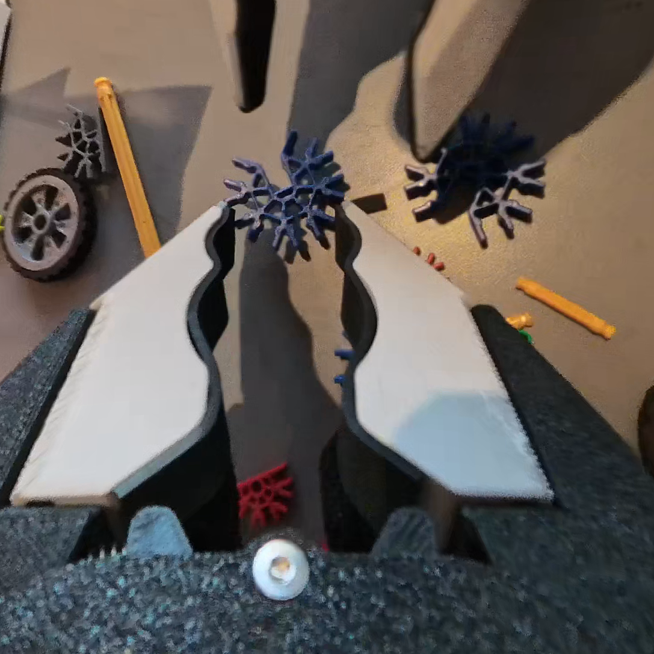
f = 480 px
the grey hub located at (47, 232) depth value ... 18.0 cm.
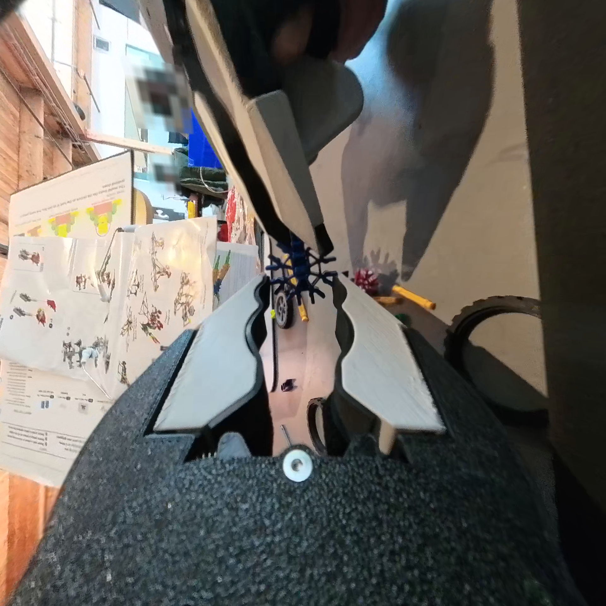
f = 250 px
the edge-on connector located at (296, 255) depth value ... 13.0 cm.
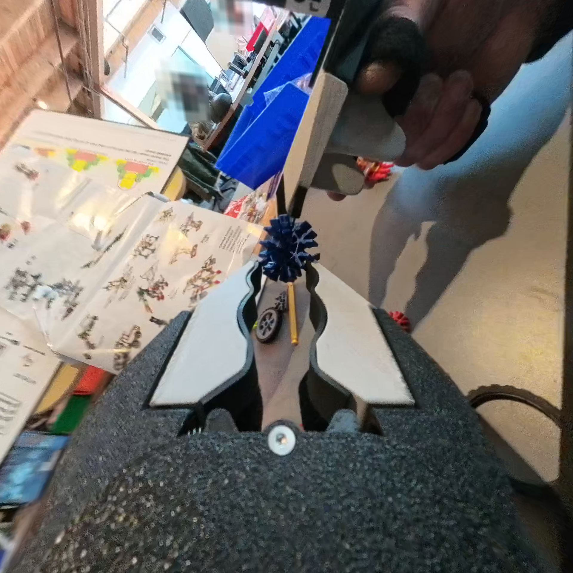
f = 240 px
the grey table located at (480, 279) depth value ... 15.3 cm.
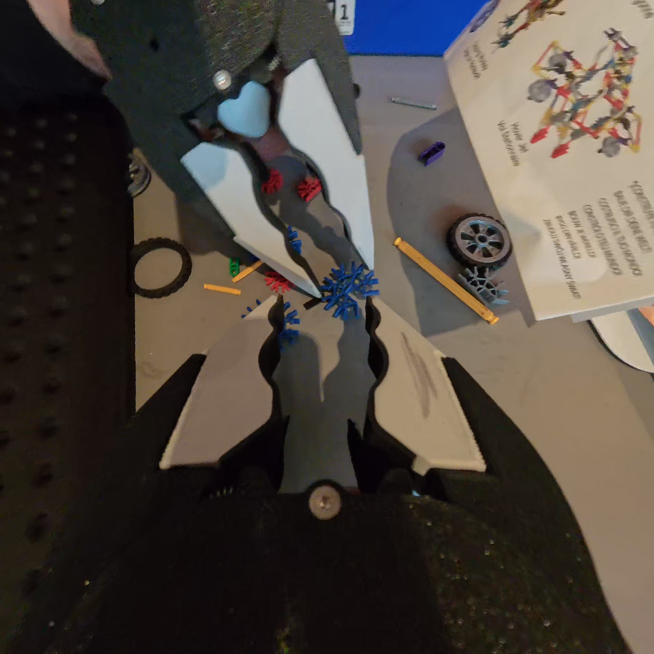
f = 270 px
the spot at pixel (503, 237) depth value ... 19.7 cm.
